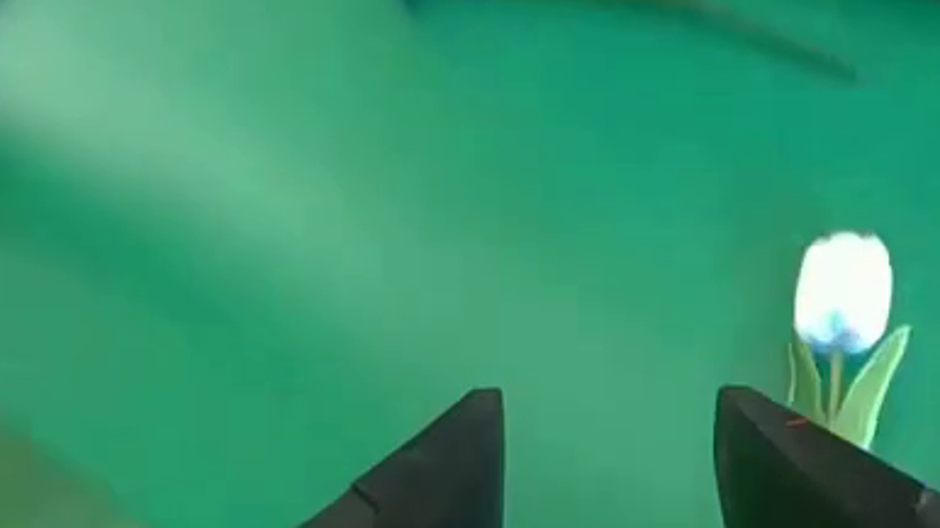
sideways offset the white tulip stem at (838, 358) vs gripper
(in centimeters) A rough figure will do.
11 centimeters right
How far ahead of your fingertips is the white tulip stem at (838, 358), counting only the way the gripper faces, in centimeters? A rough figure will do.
20 centimeters
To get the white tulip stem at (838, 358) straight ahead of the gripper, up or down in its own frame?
down
